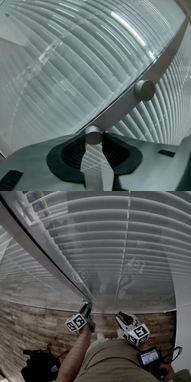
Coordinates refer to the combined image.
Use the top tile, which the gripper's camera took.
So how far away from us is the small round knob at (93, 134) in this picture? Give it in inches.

Close to 3.7 in.

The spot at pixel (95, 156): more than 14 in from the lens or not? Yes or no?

no

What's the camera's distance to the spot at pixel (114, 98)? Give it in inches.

Close to 4.1 in.

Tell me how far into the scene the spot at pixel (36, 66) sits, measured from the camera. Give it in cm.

I'd estimate 10.1 cm.

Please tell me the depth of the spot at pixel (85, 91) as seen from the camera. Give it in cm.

Looks like 12.1 cm.

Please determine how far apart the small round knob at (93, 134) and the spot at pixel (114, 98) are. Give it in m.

Estimated: 0.066 m.

